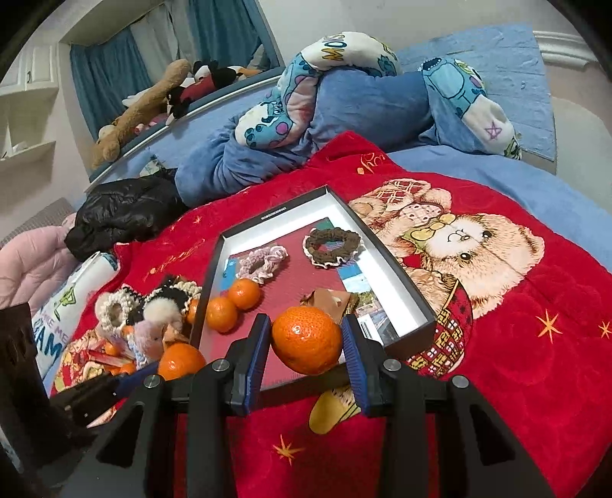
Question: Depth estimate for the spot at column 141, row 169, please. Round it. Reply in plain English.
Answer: Judging by eye, the spot at column 141, row 169 is 106 cm from the camera.

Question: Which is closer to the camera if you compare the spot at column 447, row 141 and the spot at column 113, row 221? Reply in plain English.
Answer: The nearer to the camera, of the spot at column 447, row 141 and the spot at column 113, row 221, is the spot at column 447, row 141.

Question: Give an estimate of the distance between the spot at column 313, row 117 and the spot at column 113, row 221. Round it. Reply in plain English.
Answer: The Euclidean distance from the spot at column 313, row 117 to the spot at column 113, row 221 measures 80 cm.

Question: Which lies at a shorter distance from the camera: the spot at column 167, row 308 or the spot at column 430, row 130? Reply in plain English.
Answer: Checking the spot at column 167, row 308 against the spot at column 430, row 130, the one with less depth is the spot at column 167, row 308.

